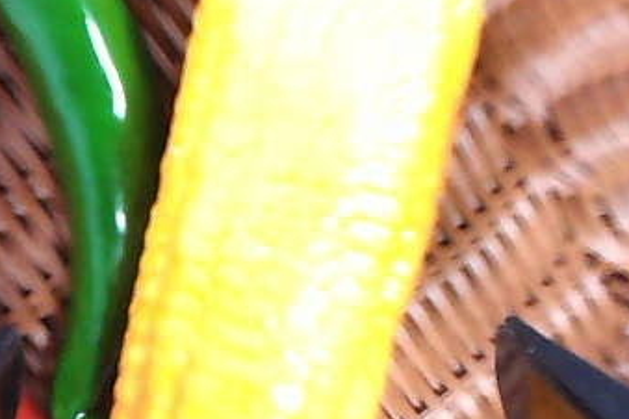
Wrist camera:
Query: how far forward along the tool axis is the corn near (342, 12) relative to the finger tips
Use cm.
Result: 1.9 cm or so.
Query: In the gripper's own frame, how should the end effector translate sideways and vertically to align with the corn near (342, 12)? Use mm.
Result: Shift 11 mm to the right and 45 mm up.
